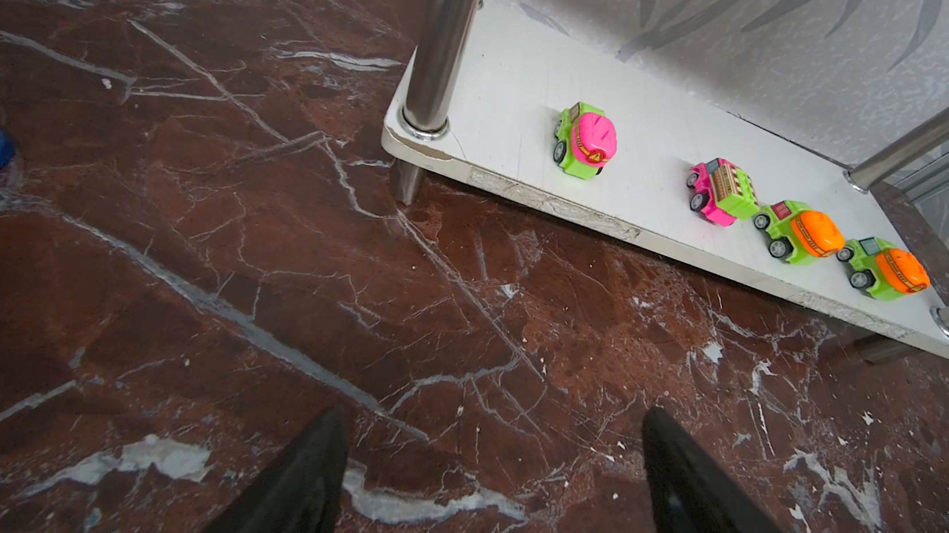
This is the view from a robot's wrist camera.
<question>Loading items starting from the right side of the image, is the pink-and-green toy car at (583,130) loaded after or before the orange-and-green toy car at (805,235)?</question>
<answer>after</answer>
<question>Sweeping a vertical line from the image's left edge toward its right, would it reach the orange-and-green toy car at (805,235) before the pink-and-green toy car at (583,130)?</question>
<answer>no</answer>
<question>If the robot collected items in top-down order as shown in the photo, which of the pink-and-green toy car at (583,130) or the orange-and-green toy car at (805,235) would be collected later?</question>
<answer>the orange-and-green toy car</answer>
